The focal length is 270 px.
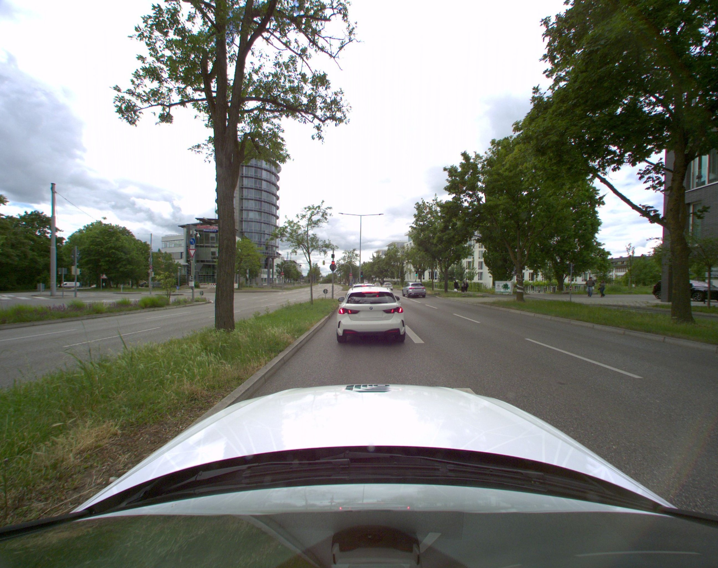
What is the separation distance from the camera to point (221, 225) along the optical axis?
6.42 meters

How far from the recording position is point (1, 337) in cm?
866

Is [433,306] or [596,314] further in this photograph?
[433,306]

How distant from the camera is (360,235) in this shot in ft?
128

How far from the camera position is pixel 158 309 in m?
17.6

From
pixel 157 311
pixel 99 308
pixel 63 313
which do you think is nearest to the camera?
pixel 63 313

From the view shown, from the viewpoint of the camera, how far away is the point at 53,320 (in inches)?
467

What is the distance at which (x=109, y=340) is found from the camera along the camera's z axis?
7.77 m

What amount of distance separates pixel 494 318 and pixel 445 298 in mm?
14485

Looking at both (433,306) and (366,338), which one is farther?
(433,306)

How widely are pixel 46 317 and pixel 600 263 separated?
43728 mm

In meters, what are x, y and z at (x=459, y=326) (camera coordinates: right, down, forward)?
(3.36, 1.53, 9.46)

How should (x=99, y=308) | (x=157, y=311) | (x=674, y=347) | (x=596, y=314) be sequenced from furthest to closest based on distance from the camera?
(x=157, y=311), (x=99, y=308), (x=596, y=314), (x=674, y=347)

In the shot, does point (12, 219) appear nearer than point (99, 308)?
No

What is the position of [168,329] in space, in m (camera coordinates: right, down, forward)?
(-6.96, 1.66, 9.54)

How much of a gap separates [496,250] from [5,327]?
131 ft

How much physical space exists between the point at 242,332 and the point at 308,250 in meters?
8.23

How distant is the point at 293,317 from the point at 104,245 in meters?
55.8

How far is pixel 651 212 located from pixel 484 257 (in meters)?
25.5

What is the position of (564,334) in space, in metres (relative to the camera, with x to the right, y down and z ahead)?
(5.81, 1.47, 7.79)

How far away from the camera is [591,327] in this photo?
8797 mm

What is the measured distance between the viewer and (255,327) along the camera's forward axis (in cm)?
710

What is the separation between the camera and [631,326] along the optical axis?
7.73 meters
